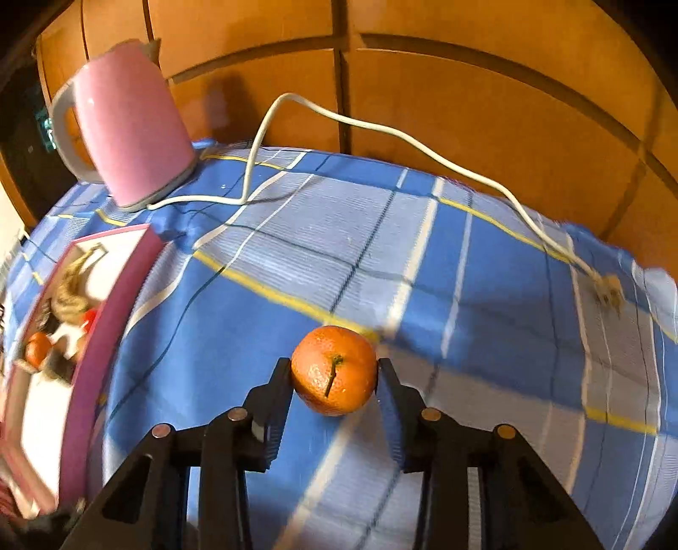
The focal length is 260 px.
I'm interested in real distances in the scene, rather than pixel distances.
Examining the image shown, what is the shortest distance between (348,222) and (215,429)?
190mm

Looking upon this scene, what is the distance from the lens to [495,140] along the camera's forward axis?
209 mm

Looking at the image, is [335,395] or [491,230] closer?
[335,395]

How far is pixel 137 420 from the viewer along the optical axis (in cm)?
11.9

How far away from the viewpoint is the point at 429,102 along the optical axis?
21.4cm

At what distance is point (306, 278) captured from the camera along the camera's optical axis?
18.7cm

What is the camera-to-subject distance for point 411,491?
106 millimetres

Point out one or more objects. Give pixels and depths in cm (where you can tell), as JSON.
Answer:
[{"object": "plug", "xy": [608, 292]}, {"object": "orange", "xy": [335, 377], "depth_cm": 9.4}, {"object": "pink kettle", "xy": [127, 127]}]

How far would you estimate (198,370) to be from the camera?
0.147 m

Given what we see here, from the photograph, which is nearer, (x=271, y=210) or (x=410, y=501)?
(x=410, y=501)

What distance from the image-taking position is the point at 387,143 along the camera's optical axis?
0.278 meters

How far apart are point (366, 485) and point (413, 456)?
73 mm

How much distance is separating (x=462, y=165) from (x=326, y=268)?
0.217 meters

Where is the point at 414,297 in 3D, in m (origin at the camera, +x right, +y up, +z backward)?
(0.055, -0.001, -0.173)

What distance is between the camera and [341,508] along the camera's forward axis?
104 mm

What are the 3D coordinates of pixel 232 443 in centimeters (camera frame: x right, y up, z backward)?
(-2.9, -4.3, -6.3)

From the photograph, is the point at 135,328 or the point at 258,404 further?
the point at 135,328

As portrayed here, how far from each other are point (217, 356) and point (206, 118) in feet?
1.375
